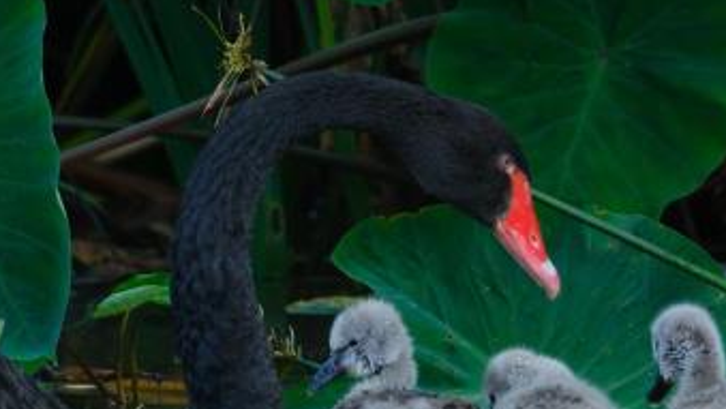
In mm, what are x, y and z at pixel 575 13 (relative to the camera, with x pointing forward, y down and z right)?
(12323, -369, 411)

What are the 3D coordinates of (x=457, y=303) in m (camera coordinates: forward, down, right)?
(11.43, 0.18, 0.17)

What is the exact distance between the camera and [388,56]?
15.8 m

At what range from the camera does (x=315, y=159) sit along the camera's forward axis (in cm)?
1410

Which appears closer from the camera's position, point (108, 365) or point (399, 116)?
point (399, 116)

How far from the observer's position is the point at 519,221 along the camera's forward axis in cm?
1002

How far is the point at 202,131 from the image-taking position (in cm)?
1344

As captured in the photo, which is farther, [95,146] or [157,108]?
[157,108]

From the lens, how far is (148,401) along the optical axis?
457 inches

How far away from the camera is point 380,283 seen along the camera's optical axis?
11.4m

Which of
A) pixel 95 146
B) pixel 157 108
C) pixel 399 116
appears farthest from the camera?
pixel 157 108

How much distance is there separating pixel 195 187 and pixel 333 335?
1.45 meters

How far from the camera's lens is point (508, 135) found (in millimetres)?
9865

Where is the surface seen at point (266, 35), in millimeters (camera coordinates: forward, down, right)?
(15125, -402, -229)

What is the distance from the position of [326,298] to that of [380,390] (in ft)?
8.56

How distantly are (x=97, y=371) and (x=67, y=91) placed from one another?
477 centimetres

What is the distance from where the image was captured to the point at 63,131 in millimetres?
17081

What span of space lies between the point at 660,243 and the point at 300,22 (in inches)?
209

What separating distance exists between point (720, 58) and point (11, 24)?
2219 millimetres

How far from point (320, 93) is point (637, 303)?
1.70 metres

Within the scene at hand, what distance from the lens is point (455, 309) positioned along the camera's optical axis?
450 inches

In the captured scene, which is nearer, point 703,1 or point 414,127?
point 414,127

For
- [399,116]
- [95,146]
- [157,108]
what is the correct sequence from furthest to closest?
[157,108] → [95,146] → [399,116]
